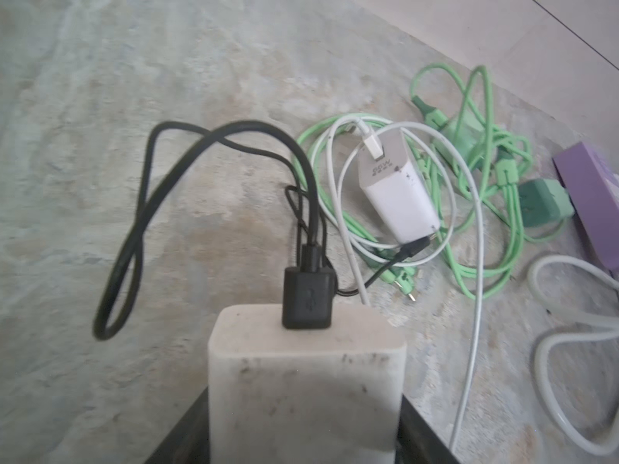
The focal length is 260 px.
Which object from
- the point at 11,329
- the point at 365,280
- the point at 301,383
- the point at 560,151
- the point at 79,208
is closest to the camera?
the point at 301,383

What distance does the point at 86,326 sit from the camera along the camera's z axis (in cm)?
10.1

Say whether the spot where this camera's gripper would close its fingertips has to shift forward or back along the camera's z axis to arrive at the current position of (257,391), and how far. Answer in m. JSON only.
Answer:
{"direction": "back", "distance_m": 0.030}

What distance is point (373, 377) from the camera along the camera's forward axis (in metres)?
0.065

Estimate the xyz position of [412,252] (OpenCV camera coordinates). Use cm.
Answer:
(6.5, 1.3, 16.7)

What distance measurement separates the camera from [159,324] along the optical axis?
0.366ft

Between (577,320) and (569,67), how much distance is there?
35.9 centimetres

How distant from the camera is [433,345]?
171 millimetres

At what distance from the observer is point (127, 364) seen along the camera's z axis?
0.102m

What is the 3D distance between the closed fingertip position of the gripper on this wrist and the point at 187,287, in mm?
70

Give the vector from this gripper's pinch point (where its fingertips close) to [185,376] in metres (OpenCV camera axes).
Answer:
(-0.050, 0.003, 0.018)

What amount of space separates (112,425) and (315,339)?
0.299 feet

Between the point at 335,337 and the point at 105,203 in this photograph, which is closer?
the point at 335,337

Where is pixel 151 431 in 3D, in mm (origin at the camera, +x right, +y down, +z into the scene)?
(-63, 74, 97)

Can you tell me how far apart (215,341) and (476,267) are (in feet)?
0.729

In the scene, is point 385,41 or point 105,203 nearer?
point 105,203

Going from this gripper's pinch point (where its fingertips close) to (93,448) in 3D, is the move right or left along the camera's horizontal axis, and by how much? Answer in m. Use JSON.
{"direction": "left", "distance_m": 0.075}

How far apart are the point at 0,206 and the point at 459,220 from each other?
0.952 ft

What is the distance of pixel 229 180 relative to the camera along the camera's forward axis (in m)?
0.152

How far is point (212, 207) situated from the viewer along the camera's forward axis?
14.2cm

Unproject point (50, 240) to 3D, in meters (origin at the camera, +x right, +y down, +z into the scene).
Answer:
(-0.111, 0.003, 0.106)

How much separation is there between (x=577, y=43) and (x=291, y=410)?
0.555 meters

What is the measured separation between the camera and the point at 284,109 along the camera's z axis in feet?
0.635

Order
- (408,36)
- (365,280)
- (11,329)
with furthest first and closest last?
(408,36) → (365,280) → (11,329)

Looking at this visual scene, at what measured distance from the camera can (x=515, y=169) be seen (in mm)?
238

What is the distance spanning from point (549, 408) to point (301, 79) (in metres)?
0.293

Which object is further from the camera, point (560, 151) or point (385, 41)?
point (560, 151)
